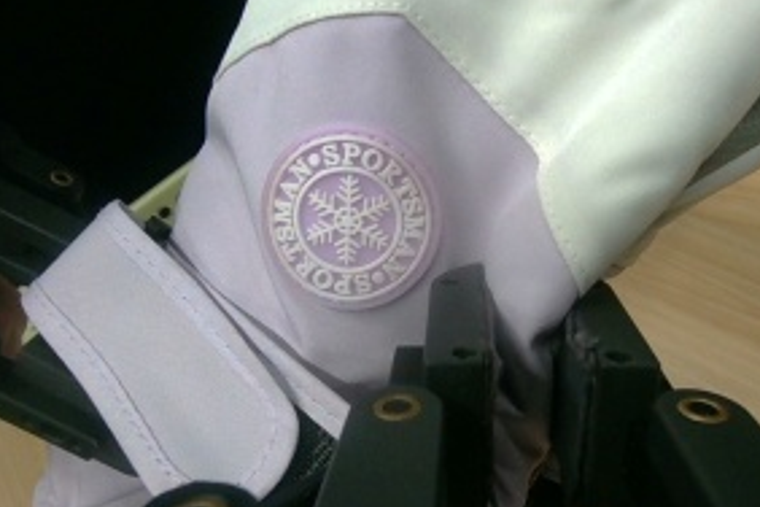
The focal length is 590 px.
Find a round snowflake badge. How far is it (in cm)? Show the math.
Position in the image: (349, 219)
Edges: (288, 157), (412, 281)
Span in pixels = sqrt((412 - 288)**2 + (281 - 157)**2) = 175 px
True span ~ 2.8 cm
Depth = focal length * true span / span in pixels = 590 * 2.8 / 175 = 9.4 cm
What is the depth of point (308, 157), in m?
0.092
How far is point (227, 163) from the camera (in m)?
0.100
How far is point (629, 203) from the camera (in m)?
0.087
